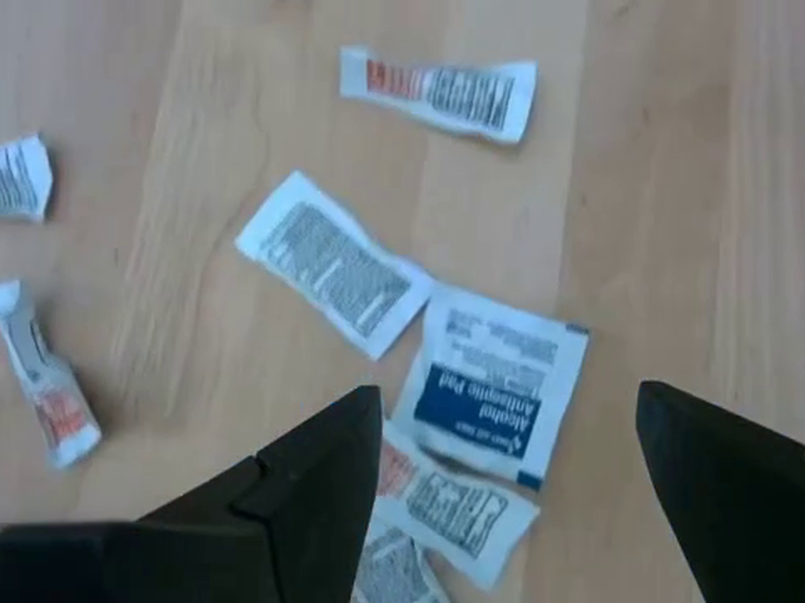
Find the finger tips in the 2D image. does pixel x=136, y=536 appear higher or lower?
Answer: lower
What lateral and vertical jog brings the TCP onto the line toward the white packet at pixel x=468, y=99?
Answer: 0.3 inches to the left; 2.3 inches up
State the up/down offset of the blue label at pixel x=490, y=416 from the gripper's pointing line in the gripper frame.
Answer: 1.2 inches down
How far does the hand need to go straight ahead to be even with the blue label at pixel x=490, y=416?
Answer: 1.7 inches
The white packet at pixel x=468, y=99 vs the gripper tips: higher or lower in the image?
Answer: higher
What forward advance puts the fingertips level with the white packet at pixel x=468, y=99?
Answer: 3.5 inches
